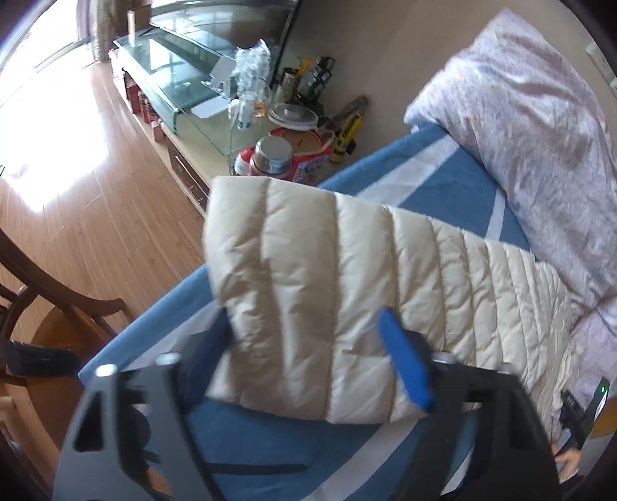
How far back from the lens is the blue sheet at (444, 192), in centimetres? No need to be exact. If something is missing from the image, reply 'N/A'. roughly 23 cm
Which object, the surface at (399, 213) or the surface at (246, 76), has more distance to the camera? the surface at (246, 76)
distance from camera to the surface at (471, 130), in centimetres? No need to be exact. roughly 27 cm
